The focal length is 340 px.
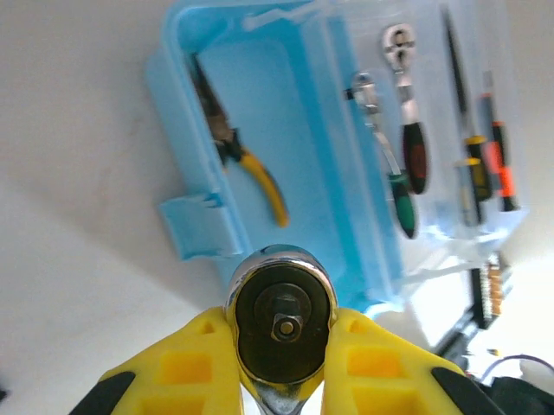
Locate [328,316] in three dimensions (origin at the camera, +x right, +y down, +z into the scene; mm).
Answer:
(13, 28, 86)

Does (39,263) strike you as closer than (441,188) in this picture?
Yes

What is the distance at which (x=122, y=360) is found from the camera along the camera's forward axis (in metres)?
0.241

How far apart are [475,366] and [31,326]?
0.639 m

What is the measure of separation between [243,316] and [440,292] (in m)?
0.500

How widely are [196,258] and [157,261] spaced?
3.1cm

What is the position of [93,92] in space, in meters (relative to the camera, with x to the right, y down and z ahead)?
(-0.123, -0.076, 0.225)

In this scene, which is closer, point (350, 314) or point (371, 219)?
point (350, 314)

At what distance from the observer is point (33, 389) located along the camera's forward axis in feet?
0.689

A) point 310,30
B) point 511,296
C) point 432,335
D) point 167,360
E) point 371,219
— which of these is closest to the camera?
point 167,360

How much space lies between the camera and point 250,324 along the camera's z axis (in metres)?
0.084

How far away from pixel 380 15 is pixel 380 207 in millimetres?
154

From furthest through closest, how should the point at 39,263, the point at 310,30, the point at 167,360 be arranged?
the point at 310,30
the point at 39,263
the point at 167,360

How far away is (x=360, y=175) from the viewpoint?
0.806 ft

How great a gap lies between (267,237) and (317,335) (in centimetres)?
22.8

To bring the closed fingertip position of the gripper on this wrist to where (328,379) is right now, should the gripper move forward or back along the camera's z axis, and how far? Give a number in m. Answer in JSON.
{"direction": "back", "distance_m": 0.033}

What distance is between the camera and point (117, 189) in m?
0.236

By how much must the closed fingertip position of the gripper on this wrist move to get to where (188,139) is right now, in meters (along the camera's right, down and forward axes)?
(-0.058, -0.078, 0.123)

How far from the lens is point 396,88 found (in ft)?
0.943

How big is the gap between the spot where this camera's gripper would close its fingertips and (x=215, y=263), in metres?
0.194

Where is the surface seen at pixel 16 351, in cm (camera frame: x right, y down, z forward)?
(-15.8, 8.8, 20.4)

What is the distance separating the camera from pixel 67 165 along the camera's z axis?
218mm

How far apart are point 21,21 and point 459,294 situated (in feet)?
2.013

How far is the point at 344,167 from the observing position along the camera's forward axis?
254mm

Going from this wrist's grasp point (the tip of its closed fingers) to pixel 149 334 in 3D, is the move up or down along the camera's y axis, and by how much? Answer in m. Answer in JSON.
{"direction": "down", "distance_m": 0.060}

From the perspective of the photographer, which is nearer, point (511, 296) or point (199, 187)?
point (199, 187)

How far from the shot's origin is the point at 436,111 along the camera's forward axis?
294 mm
